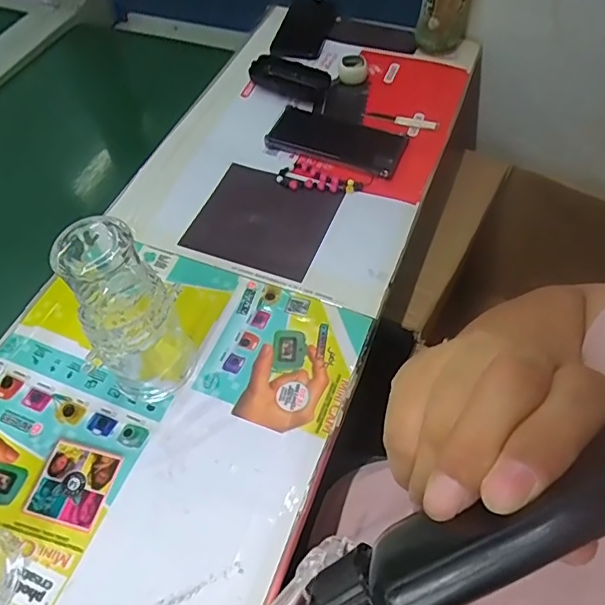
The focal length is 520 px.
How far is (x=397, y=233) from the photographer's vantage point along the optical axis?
0.565 metres

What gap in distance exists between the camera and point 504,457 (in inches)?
5.62

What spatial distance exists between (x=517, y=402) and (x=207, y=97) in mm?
671

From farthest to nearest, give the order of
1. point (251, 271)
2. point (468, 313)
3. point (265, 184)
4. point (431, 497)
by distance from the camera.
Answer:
point (468, 313)
point (265, 184)
point (251, 271)
point (431, 497)

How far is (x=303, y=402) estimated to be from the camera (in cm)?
46.2

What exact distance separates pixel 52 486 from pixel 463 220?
597 mm

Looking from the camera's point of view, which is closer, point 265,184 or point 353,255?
point 353,255

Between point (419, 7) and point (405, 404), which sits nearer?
point (405, 404)

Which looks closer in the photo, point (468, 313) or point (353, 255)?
point (353, 255)

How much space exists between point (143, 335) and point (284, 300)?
16.4 centimetres

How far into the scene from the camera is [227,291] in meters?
0.534

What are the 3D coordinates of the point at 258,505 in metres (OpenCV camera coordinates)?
(-0.036, 0.162, 0.415)

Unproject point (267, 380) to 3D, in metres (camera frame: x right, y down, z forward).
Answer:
(-0.033, 0.072, 0.476)

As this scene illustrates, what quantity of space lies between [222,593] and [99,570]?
0.308ft

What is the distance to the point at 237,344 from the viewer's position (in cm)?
49.8

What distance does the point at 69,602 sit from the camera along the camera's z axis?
379 millimetres

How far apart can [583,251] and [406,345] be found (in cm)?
43.1

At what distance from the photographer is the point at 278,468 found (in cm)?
43.1

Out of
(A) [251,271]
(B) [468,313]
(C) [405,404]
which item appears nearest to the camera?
(C) [405,404]

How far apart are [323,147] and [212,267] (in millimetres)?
219

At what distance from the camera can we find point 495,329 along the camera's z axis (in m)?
0.350

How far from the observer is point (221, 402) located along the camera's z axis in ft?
1.522

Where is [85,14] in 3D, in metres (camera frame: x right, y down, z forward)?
(-0.366, -0.485, 0.875)
